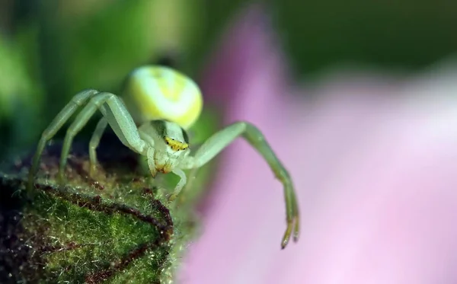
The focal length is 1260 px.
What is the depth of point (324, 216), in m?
0.100
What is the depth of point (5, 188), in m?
0.072
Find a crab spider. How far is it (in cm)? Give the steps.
Pixel: (160, 130)
Edges: (68, 103), (288, 173)
Apparent size = sqrt((288 - 68)^2 + (173 - 103)^2) = 231 px
True size ≈ 1.5 cm
Distance from the camera = focal length * true size / apparent size = 1260 * 1.5 / 231 = 8.2 cm
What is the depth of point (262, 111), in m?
0.105
